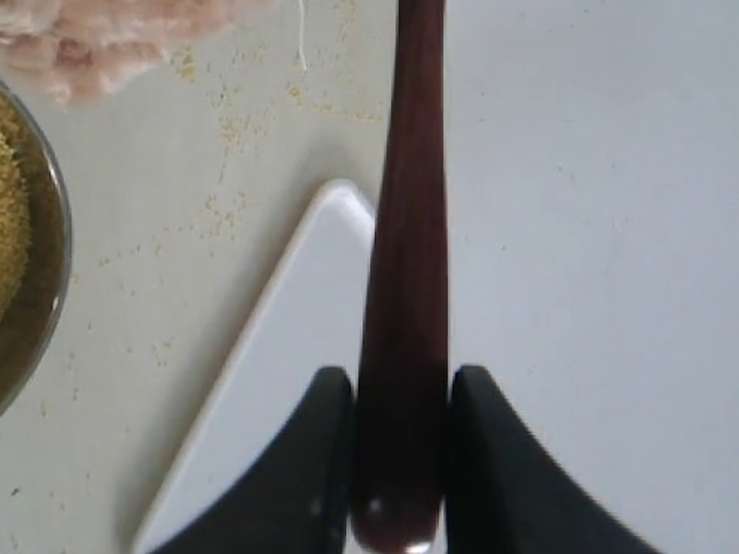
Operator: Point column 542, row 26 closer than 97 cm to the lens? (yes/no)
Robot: Yes
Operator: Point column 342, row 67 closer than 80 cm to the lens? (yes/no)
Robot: Yes
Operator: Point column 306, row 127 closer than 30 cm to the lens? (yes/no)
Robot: No
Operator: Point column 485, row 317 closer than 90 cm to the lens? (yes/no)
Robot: Yes
